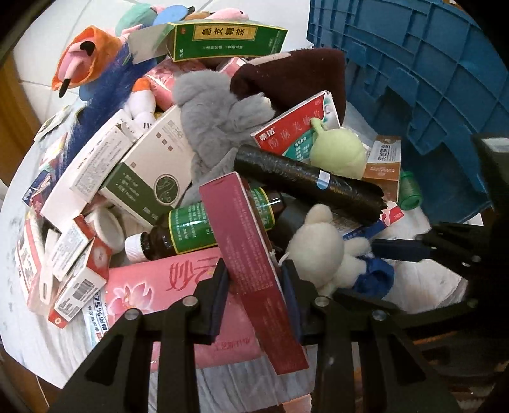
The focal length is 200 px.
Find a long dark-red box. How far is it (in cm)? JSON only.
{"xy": [248, 254], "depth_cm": 10.5}
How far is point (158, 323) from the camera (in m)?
0.065
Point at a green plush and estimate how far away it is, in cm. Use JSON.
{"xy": [340, 152], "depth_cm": 16.9}
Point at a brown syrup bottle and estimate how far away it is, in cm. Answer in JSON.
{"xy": [191, 229], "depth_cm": 14.6}
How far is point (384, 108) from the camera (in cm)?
22.8
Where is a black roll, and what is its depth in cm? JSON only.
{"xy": [305, 181], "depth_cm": 16.3}
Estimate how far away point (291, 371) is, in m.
0.104
